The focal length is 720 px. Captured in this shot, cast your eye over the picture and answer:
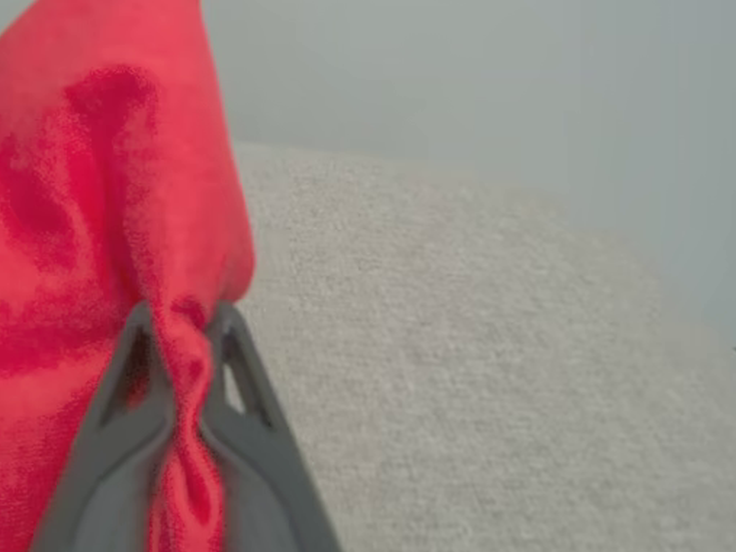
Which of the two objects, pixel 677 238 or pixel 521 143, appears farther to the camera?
pixel 677 238

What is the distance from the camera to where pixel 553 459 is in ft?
0.70

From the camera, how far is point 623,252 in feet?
1.10

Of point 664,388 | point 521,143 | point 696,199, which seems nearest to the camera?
point 664,388

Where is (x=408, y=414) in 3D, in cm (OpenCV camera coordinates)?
(1.0, 3.9, 20.6)

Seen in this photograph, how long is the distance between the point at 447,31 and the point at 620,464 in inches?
16.61

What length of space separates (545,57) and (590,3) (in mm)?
47

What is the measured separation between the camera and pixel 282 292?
228 mm

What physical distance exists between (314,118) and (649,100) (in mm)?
276

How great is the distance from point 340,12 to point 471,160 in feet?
0.60

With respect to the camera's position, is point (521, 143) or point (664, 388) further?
point (521, 143)

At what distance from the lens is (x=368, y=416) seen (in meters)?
0.20

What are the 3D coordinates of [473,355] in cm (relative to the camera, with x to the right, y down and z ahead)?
(3.2, 2.5, 23.8)

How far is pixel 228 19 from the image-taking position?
52.0 cm

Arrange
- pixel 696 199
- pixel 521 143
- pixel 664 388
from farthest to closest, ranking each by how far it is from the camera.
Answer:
pixel 696 199, pixel 521 143, pixel 664 388

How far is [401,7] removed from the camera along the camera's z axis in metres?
0.55

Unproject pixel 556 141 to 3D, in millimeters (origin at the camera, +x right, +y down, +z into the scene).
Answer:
(155, -115, 657)

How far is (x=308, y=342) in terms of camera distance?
0.21m

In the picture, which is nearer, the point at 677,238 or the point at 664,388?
the point at 664,388

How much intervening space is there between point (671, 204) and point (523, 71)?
0.700 ft

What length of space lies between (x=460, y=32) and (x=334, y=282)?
0.39 meters

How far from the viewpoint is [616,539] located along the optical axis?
0.20m

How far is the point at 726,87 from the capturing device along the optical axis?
0.65 metres
